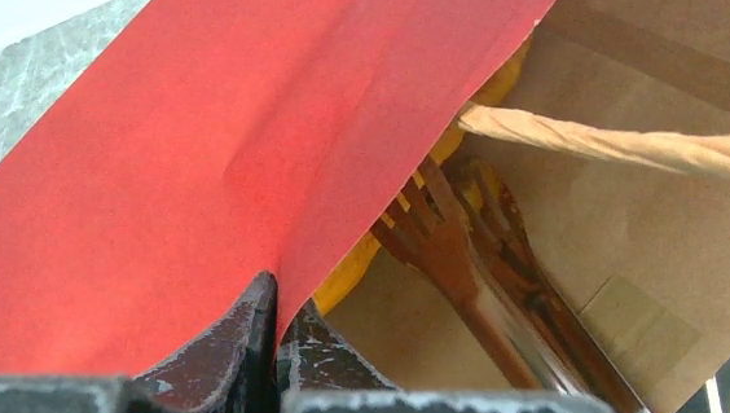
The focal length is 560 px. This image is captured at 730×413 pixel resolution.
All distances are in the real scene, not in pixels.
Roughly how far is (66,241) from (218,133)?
0.274 feet

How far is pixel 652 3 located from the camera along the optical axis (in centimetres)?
18.9

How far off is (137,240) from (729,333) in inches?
8.66

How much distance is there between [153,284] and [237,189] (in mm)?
49

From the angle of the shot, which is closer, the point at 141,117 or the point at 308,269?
the point at 308,269

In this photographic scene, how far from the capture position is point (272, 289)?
0.129 meters

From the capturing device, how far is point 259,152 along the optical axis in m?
0.195

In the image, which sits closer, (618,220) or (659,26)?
(659,26)

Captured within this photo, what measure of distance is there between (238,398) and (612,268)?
0.198m

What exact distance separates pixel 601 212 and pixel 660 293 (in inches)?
1.46

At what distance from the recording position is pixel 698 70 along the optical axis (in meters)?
0.194

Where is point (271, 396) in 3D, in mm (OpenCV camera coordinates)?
(-17, 33, 96)

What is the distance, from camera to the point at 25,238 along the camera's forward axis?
232mm

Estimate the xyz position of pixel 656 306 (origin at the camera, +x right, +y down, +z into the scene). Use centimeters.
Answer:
(11.0, 3.8, 22.4)

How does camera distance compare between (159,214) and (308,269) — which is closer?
(308,269)

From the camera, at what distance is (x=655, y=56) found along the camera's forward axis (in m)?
0.200

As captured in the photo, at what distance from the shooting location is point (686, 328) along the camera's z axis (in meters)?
0.219

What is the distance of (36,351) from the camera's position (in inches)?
8.49

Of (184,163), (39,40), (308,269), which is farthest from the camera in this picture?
(39,40)

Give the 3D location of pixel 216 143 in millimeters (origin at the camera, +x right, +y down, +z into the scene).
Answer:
(-56, -24, 207)

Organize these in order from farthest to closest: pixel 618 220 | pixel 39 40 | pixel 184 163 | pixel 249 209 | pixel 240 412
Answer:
1. pixel 39 40
2. pixel 618 220
3. pixel 184 163
4. pixel 249 209
5. pixel 240 412

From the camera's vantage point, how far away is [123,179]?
22.0cm

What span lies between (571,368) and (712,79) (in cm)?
11.1
